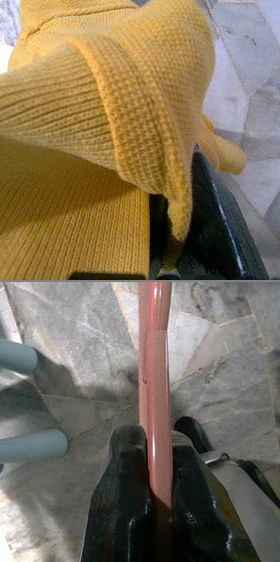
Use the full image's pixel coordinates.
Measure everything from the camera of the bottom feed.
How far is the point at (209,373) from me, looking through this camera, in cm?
About 62.5 cm.
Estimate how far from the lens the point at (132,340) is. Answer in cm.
It's about 64.2 cm away.
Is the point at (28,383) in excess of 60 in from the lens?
no
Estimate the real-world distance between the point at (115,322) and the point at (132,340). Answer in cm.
Somewhere around 7.2 cm.
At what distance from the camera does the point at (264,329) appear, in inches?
Depth: 24.1 in.
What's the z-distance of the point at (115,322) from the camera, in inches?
About 25.5 in from the camera.
